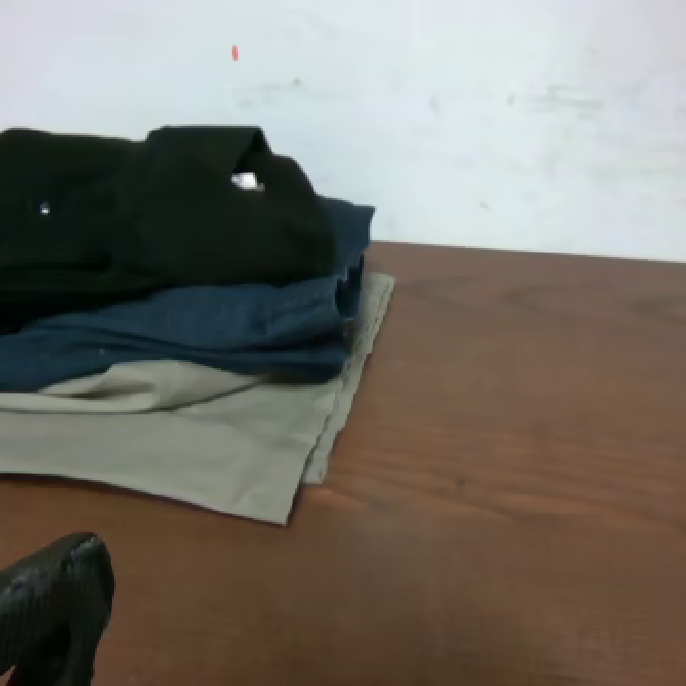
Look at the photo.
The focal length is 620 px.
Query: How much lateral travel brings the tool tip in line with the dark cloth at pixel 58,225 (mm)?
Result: Just about 197 mm to the left.
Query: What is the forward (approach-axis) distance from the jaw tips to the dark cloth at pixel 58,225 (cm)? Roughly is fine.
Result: 27 cm along the approach axis.
